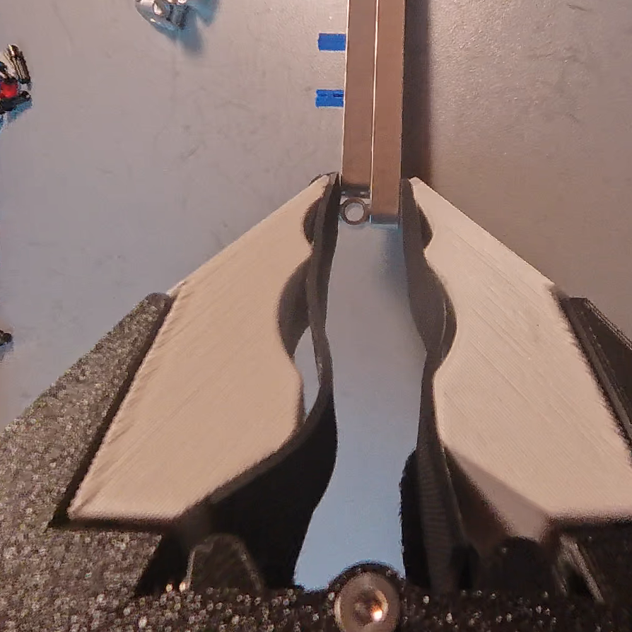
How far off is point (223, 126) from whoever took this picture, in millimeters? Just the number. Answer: 200
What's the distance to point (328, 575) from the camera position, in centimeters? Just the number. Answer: 17.3
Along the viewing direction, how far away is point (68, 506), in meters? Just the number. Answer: 0.071
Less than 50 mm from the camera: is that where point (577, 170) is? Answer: nope
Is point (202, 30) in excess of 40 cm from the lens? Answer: nope
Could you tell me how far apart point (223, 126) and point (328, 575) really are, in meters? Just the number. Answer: 0.148
